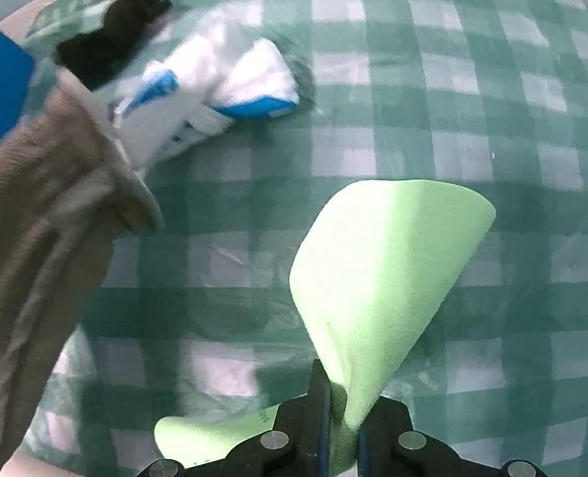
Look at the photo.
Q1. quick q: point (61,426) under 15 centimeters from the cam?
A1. No.

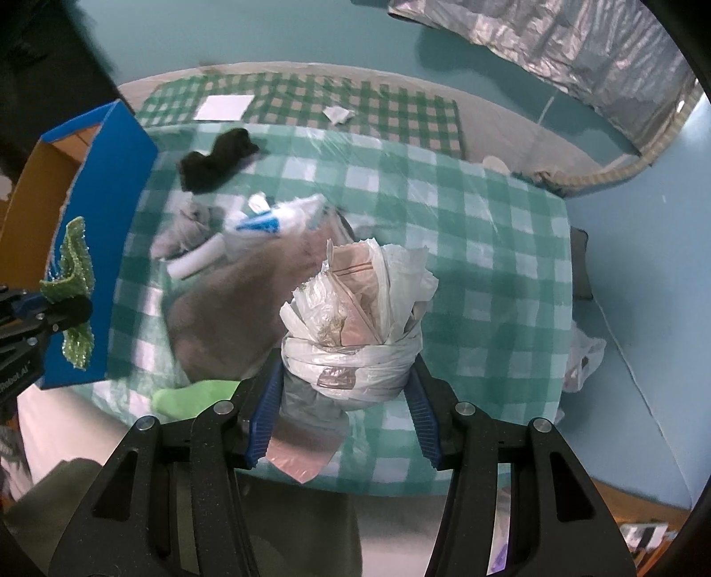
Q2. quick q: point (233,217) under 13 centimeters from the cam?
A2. No.

